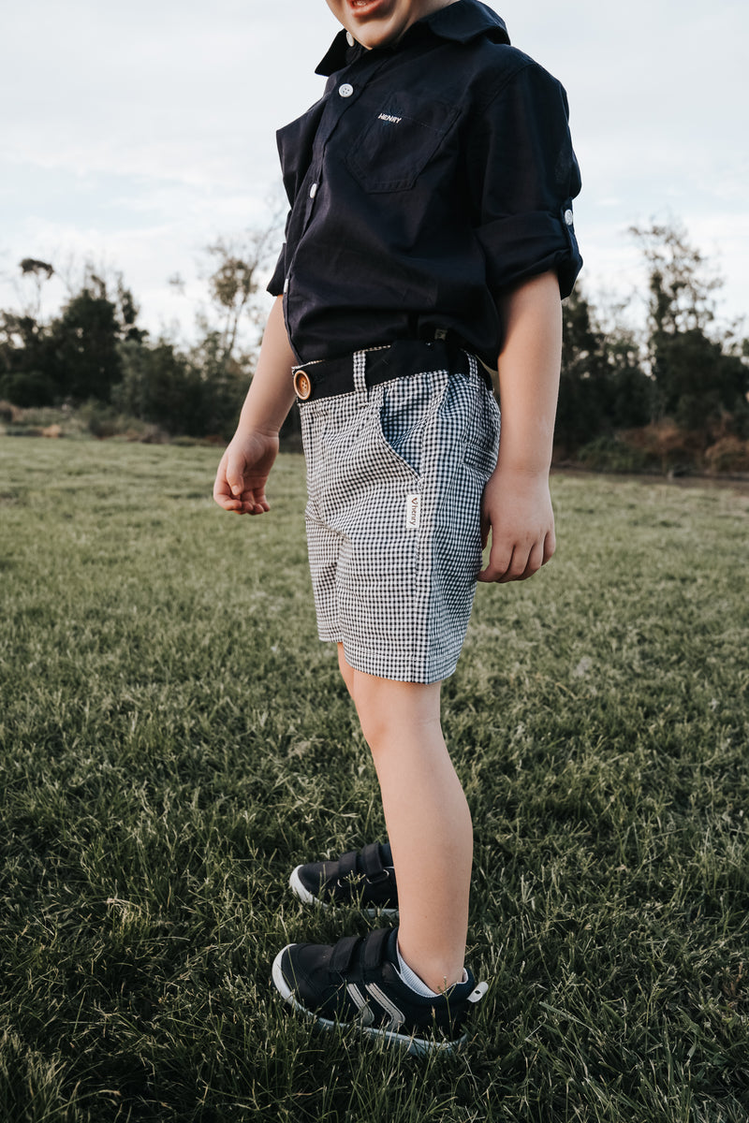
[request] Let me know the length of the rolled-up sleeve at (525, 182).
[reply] Approx. 18.0 cm
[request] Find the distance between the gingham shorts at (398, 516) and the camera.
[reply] Approx. 76.7 cm
